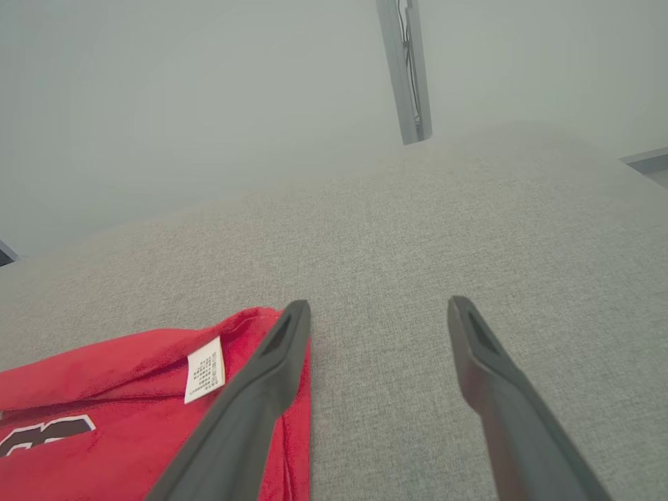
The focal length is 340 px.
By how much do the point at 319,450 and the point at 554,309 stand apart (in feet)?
0.517

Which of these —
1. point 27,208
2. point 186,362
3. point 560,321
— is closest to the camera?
point 560,321

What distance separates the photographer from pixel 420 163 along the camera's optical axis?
384 millimetres

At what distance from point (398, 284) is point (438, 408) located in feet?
0.299

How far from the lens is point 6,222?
85.4 cm

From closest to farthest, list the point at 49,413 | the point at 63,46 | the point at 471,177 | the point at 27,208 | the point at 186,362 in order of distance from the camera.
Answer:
1. the point at 186,362
2. the point at 49,413
3. the point at 471,177
4. the point at 63,46
5. the point at 27,208

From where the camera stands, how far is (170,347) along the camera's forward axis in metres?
0.214

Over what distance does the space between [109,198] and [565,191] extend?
876mm

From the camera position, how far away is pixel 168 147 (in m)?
0.749

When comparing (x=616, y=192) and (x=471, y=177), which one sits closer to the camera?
(x=616, y=192)

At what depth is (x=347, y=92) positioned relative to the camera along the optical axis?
68.4 cm

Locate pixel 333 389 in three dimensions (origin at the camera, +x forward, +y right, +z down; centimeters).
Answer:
(19.3, -0.1, 8.0)

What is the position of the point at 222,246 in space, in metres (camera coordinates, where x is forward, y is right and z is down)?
(0.348, -0.107, -0.003)

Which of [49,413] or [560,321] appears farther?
[49,413]

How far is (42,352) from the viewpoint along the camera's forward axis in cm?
29.9

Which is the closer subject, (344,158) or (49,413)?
(49,413)

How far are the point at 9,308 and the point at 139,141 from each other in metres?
0.454

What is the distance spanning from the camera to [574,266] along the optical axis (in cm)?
21.0

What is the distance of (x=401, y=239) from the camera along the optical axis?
277 millimetres

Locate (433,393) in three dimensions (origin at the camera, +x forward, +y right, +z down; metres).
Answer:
(0.175, 0.053, 0.077)

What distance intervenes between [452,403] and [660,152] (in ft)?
3.198

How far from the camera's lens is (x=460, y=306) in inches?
3.77

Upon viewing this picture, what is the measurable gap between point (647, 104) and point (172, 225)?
3.118ft
